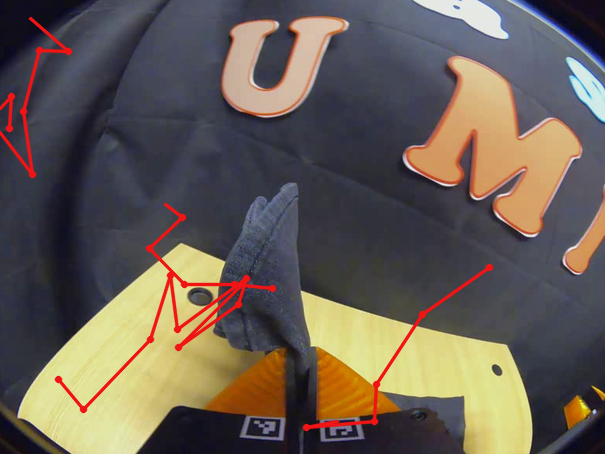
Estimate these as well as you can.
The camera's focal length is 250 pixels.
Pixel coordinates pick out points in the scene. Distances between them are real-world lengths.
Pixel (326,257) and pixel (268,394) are 47.8 centimetres apart.
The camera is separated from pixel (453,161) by 39.1 centimetres.
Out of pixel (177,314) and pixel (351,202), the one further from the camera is pixel (351,202).
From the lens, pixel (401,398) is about 31.6 centimetres away.
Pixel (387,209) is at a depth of 47.5 centimetres.
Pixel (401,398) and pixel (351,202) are 43.8 centimetres apart.
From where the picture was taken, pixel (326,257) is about 55.0 centimetres away.
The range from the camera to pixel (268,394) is 7.6 centimetres.
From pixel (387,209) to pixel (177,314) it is 45.9 centimetres.
